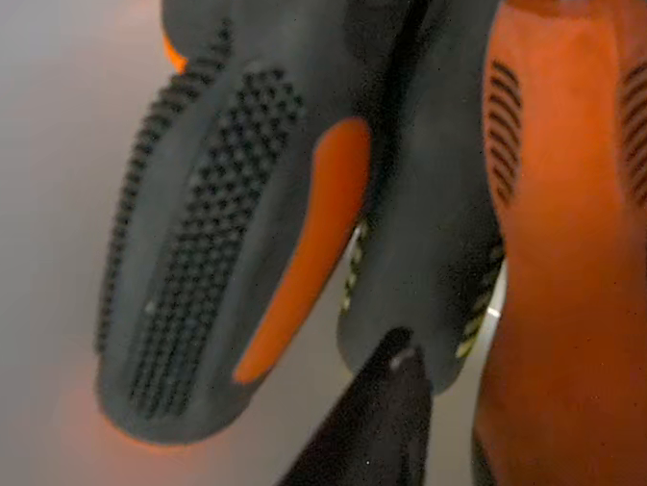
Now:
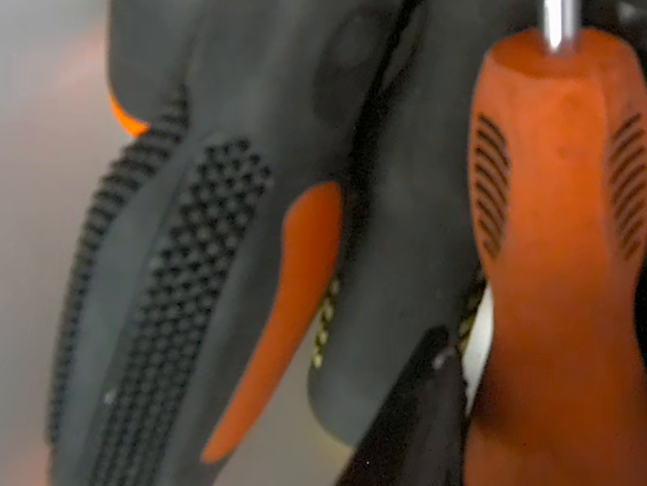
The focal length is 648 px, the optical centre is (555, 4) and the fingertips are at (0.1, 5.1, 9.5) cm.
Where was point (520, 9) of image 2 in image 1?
out of view
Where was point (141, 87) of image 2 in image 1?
[190, 26]
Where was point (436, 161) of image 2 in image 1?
[460, 106]
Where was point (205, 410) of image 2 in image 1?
[237, 327]
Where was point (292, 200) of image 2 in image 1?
[323, 131]
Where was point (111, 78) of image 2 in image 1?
[163, 20]
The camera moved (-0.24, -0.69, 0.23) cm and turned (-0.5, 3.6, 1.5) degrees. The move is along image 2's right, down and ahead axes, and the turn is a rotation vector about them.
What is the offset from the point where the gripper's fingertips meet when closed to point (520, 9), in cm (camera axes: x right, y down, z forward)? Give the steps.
Same point in image 1: out of view, so can't triangulate
Estimated depth ≈ 8.4 cm
Right of the camera = (x - centre x) * depth / focal length = (520 - 555) * 8.4 / 648 = -0.5 cm
Down from the camera = (y - centre y) * depth / focal length = (9 - 4) * 8.4 / 648 = 0.1 cm
Offset = (right, down, depth) - fingertips = (-0.5, 0.1, 8.4) - (0.1, 5.1, 9.5) = (-0.6, -5.0, -1.1) cm
Between the fingers? no
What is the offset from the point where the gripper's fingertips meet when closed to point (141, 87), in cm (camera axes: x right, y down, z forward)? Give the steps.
Same point in image 1: (190, 26)
Lens distortion: small
Without the rotation = (190, 26) rotated by (0.5, -3.6, -1.5) degrees = (135, 32)
Parallax in y = 32 - 87 = -55 px
Pixels from centre = 32 - 4 = 28 px
Depth = (focal length * move down - pixels from centre * move ahead) / parallax = (648 * (-0.69) - 28 * 0.23) / (-55) = (-447.12 - 6.44) / (-55) = -453.56 / (-55) = 8.2 cm
Right of the camera = (x - centre x) * depth / focal length = (141 - 555) * 8.2 / 648 = -5.2 cm
Down from the camera = (y - centre y) * depth / focal length = (87 - 4) * 8.2 / 648 = 1.1 cm
Offset = (right, down, depth) - fingertips = (-5.2, 1.1, 8.2) - (0.1, 5.1, 9.5) = (-5.3, -4.0, -1.3) cm
Between the fingers? no
